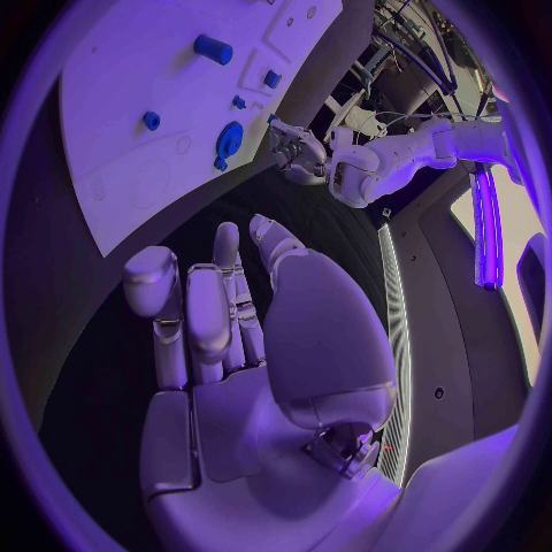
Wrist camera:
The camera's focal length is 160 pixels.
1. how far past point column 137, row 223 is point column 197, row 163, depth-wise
4.1 cm.
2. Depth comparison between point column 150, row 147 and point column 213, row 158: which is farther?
Point column 213, row 158.
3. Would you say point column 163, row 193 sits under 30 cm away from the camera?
Yep.
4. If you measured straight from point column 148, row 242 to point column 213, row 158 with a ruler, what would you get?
15.3 cm.
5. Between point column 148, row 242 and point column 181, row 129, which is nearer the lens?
Point column 181, row 129.
